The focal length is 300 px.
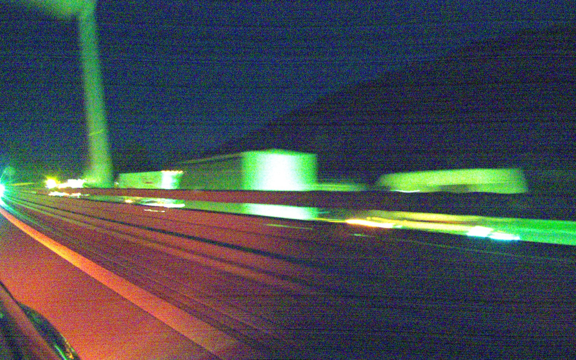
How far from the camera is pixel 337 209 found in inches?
111

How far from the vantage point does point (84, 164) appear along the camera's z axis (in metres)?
11.0

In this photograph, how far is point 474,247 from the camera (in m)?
1.97

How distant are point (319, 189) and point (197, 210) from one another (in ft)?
32.0

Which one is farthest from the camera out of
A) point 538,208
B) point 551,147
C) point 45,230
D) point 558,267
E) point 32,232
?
point 551,147

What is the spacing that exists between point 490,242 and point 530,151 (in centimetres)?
8327

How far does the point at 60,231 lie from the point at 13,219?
246 inches

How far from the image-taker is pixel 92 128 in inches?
404

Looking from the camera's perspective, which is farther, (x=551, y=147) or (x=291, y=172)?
(x=551, y=147)

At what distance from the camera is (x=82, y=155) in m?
10.9

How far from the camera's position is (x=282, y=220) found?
10.3 m

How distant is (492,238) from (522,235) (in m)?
0.19

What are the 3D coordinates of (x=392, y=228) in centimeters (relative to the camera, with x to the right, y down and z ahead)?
(83, 37, 229)

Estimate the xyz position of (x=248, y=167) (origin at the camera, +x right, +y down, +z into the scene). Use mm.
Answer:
(-1174, -381, 9994)

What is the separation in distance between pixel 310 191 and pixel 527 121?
83525 millimetres

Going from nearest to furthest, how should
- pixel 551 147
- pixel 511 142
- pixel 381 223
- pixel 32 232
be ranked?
pixel 381 223, pixel 32 232, pixel 551 147, pixel 511 142

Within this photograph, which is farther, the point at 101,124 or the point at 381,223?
the point at 101,124

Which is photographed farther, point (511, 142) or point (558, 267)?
point (511, 142)

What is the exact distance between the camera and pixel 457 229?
2136 mm

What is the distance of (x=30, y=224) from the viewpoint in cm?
1167

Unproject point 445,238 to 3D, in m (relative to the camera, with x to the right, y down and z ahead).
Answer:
(1.11, 0.40, 2.05)

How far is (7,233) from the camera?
30.9ft

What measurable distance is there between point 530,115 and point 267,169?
83.8 meters
